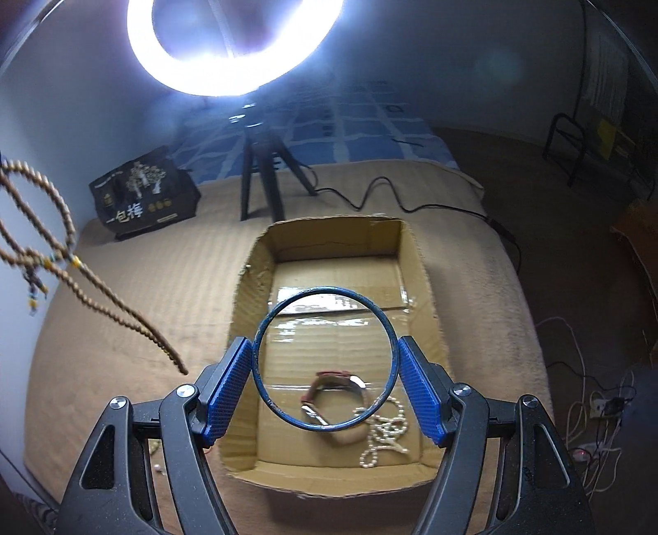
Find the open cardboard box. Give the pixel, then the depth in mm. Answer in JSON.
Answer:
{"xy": [247, 296], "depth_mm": 246}

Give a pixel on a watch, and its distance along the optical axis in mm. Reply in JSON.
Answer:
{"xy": [329, 383], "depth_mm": 224}

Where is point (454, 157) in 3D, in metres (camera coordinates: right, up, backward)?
(0.660, 0.585, -1.057)

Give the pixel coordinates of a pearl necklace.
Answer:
[383, 436]

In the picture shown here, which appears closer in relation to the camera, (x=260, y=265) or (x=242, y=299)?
(x=242, y=299)

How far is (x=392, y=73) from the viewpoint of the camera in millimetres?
1066

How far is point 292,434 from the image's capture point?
0.651 feet

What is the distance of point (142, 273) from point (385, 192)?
440 millimetres

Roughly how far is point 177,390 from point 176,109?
1229mm

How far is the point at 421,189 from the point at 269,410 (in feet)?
1.292

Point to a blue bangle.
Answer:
[263, 329]

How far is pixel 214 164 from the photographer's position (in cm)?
57.5

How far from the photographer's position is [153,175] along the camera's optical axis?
357mm

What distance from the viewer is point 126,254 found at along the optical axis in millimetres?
398

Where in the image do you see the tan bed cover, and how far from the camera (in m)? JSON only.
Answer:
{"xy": [122, 333], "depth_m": 0.290}

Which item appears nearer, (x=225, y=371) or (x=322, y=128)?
(x=225, y=371)

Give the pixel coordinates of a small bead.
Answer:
(157, 467)

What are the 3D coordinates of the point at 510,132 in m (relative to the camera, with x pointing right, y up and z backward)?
(1.281, 0.962, -1.171)

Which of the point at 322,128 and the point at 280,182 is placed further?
the point at 322,128

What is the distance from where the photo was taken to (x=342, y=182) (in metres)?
0.424

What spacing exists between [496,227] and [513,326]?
17.7 cm

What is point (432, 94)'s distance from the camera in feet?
3.713

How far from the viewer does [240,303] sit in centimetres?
23.3
